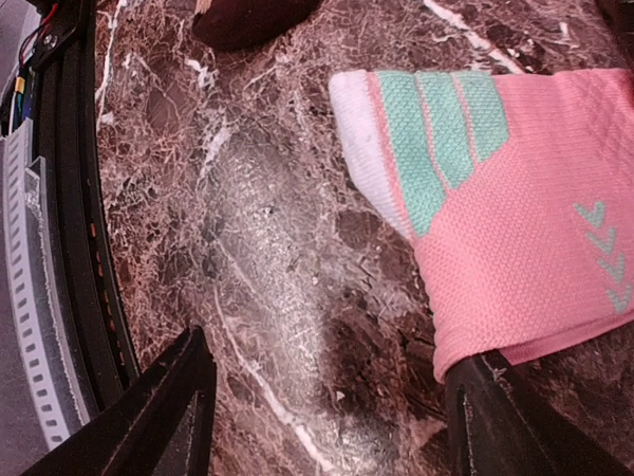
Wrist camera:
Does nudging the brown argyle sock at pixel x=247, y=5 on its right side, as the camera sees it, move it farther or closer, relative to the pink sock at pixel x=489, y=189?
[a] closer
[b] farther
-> [b] farther
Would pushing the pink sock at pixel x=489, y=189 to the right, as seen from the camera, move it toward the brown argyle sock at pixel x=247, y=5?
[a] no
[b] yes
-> [a] no
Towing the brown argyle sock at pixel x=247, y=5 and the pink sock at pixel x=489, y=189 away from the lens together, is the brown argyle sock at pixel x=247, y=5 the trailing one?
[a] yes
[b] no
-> [b] no
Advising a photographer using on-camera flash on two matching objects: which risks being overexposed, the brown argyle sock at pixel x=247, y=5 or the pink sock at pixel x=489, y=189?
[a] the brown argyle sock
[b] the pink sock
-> [b] the pink sock
